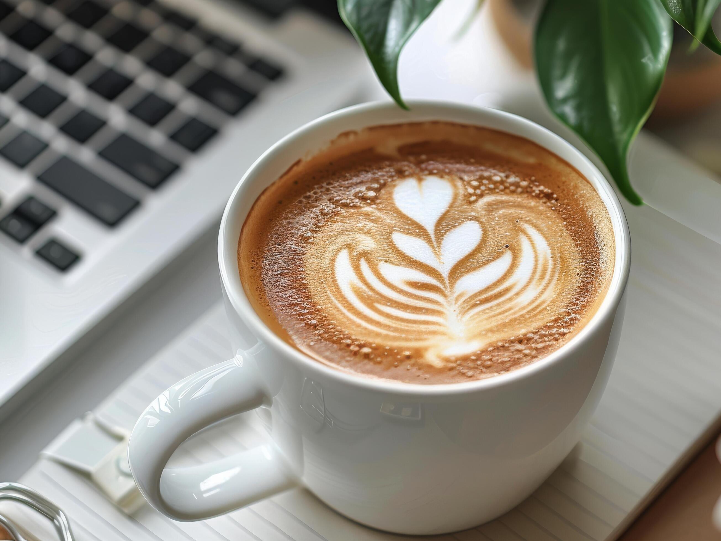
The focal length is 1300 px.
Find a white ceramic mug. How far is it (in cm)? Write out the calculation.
Pixel: (368, 415)
Edge pixels: (133, 461), (617, 321)
Apparent size = sqrt((617 - 133)^2 + (461 - 321)^2) = 504 px
Physical size: about 11.4 cm
Distance = focal length * physical size / apparent size = 1300 * 11.4 / 504 = 29.4 cm
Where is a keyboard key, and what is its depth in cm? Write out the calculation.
Pixel: (88, 191)
Edge pixels: (47, 168), (128, 213)
Apparent size = sqrt((128 - 47)^2 + (213 - 168)^2) = 93 px
Physical size: about 2.9 cm
Distance = focal length * physical size / apparent size = 1300 * 2.9 / 93 = 40.5 cm
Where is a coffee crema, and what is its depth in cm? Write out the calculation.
Pixel: (428, 251)
Edge pixels: (239, 256), (612, 249)
Apparent size = sqrt((612 - 239)^2 + (256 - 249)^2) = 373 px
Physical size: about 9.1 cm
Distance = focal length * physical size / apparent size = 1300 * 9.1 / 373 = 31.7 cm
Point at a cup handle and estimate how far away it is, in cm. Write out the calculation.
Pixel: (187, 422)
Edge pixels: (182, 520), (236, 355)
Apparent size = sqrt((236 - 182)^2 + (520 - 355)^2) = 174 px
Physical size: about 4.0 cm
Distance = focal length * physical size / apparent size = 1300 * 4.0 / 174 = 29.9 cm
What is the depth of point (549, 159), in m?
0.332
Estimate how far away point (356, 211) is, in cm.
32.6
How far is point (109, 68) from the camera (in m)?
0.442
